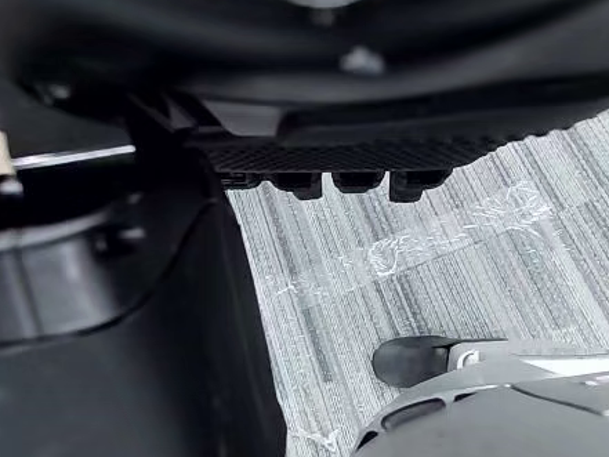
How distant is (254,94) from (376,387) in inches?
21.38

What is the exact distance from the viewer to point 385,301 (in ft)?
1.872

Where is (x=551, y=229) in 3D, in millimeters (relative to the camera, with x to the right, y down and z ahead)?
(323, 3, 549)

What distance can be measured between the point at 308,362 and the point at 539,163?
41.7 cm

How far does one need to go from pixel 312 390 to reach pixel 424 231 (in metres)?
0.272

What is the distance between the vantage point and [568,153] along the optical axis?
0.575 m

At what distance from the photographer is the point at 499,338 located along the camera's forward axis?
52.3 centimetres

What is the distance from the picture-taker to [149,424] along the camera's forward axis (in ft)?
0.148

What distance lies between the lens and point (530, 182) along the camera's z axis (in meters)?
0.575

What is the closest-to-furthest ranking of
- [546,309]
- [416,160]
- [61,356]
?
[61,356], [416,160], [546,309]

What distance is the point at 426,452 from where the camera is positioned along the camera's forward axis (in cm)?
10.2

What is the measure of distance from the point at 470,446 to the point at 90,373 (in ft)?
0.299

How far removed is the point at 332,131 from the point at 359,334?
53.5 cm

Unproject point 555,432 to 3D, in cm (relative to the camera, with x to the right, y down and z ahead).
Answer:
(5.7, 4.6, 9.1)

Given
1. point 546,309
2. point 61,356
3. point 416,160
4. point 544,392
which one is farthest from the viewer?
point 546,309

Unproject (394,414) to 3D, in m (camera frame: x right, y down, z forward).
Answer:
(0.033, 0.069, 0.148)

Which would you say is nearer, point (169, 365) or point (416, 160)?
point (169, 365)

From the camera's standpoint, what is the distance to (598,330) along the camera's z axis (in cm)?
49.9

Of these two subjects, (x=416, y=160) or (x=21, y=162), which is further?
(x=416, y=160)

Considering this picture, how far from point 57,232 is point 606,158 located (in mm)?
675

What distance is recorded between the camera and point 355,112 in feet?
0.191

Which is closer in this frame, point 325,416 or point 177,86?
point 177,86

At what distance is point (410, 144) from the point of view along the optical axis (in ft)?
0.233
